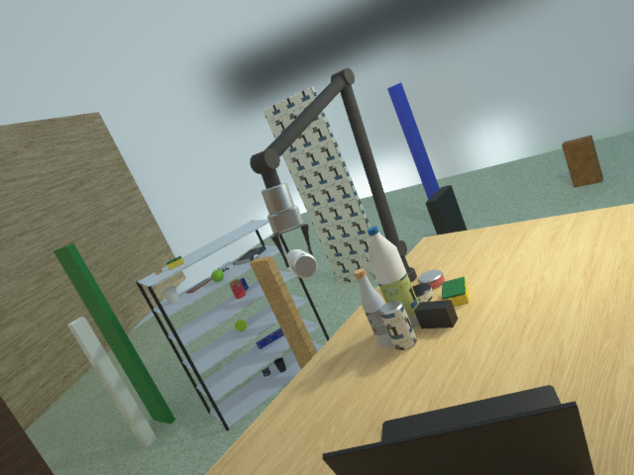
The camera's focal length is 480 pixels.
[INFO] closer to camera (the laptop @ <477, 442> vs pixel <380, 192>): The laptop @ <477, 442>
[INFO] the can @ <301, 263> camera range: 1.26 metres
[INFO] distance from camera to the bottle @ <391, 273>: 1.33 metres
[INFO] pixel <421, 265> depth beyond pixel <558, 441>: 1.13 metres
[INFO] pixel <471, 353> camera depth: 1.15 metres
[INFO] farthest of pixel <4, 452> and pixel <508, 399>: Pixel <4, 452>
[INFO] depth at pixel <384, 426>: 1.02 metres
